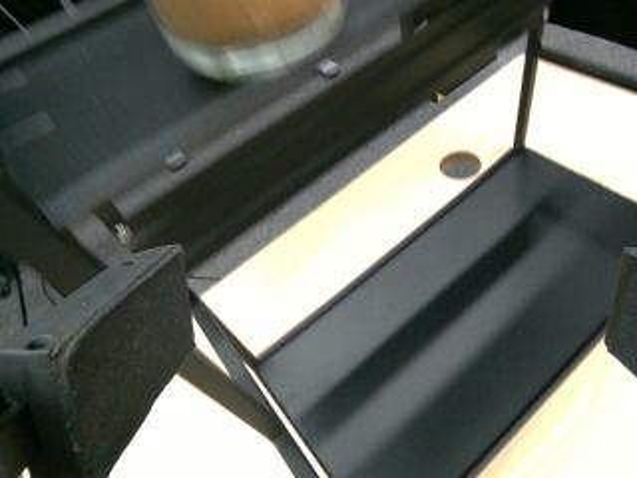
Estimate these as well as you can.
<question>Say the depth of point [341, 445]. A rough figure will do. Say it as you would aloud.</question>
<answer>thirty-seven centimetres</answer>
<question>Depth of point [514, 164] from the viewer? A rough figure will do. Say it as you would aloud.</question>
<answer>fifty-two centimetres</answer>
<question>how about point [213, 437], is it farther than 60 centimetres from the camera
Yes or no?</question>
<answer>no</answer>
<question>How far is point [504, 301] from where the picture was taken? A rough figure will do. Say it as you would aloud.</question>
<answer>forty-one centimetres</answer>
